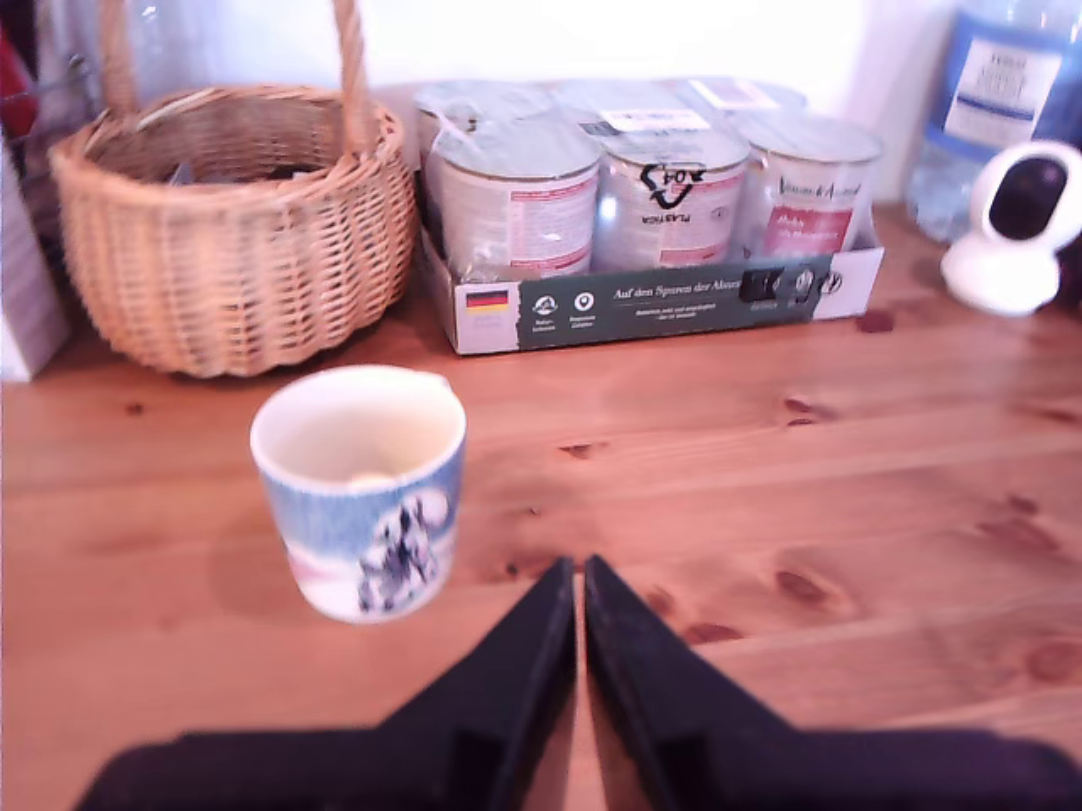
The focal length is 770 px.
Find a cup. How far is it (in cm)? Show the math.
Position in the image: (359, 446)
Endpoints: (336, 369), (417, 607)
Size in pixels = sqrt((417 - 336)^2 + (607 - 369)^2) = 251 px
Physical size: about 10.8 cm
Distance from the camera = focal length * physical size / size in pixels = 770 * 10.8 / 251 = 33.1 cm
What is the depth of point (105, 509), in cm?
37.3
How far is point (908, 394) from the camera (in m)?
0.48
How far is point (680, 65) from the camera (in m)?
0.64
